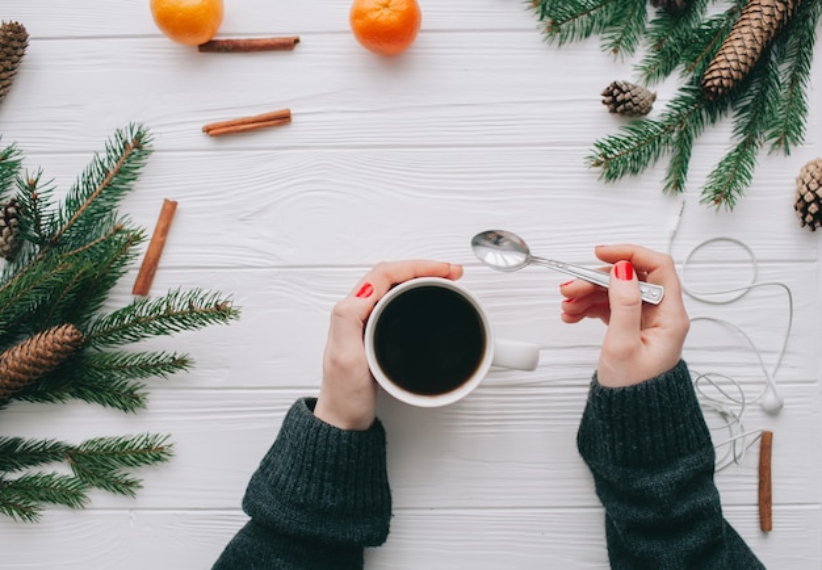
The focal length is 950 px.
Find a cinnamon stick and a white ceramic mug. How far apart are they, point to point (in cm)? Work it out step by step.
Cinnamon stick: at (250, 45), depth ≈ 70.3 cm
White ceramic mug: at (436, 343), depth ≈ 64.5 cm
Difference in the image plane ≈ 25.6 cm
Depth difference = 70.3 − 64.5 = 5.8 cm
Straight-line distance = √(difference in the image plane² + depth difference²) = √(25.6² + 5.8²) = 26.2 cm
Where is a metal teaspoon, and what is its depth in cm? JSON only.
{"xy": [520, 258], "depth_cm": 68.3}
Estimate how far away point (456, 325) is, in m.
0.641
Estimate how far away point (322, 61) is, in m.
0.707
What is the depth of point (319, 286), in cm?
70.7
